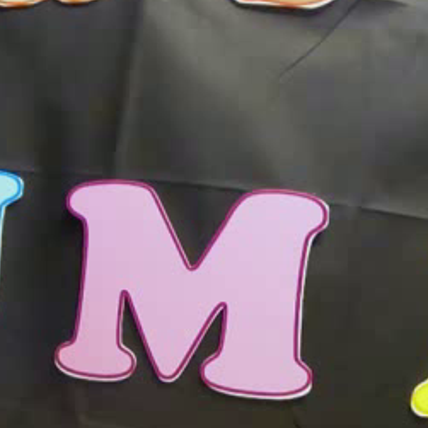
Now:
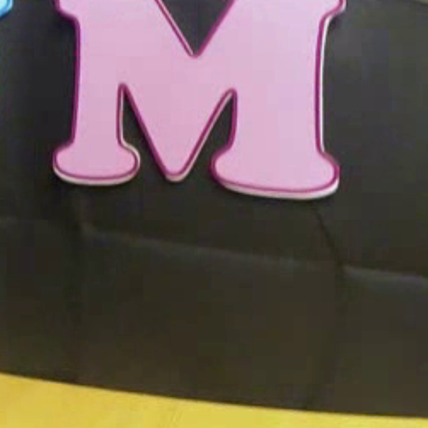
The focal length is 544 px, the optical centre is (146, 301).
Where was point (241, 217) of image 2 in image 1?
[223, 414]
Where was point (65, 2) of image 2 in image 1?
[75, 202]
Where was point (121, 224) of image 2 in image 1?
[115, 416]
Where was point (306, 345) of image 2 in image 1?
out of view
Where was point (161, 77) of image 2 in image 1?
[159, 286]
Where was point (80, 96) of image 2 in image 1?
[85, 297]
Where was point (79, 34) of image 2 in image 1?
[86, 237]
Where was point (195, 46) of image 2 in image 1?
[192, 259]
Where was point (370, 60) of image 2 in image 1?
[346, 267]
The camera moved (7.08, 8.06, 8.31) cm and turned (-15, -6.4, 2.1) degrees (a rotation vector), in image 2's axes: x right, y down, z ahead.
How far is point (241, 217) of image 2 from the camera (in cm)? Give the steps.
Match in image 1: (223, 414)
Lens distortion: too large to triangulate
Estimated depth ≈ 58.0 cm
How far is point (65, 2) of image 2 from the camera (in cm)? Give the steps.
Match in image 1: (75, 202)
Lens distortion: too large to triangulate
Estimated depth ≈ 55.1 cm
